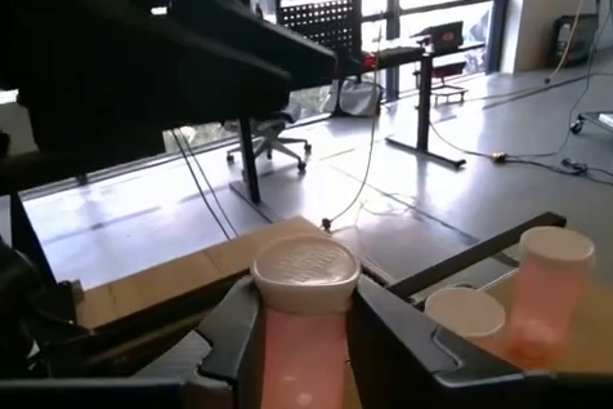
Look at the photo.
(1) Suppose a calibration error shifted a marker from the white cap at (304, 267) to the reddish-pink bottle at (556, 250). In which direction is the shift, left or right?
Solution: right
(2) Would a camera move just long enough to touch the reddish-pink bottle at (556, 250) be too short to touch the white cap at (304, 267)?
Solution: no
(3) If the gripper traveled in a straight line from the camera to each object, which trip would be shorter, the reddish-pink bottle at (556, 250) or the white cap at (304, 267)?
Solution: the white cap
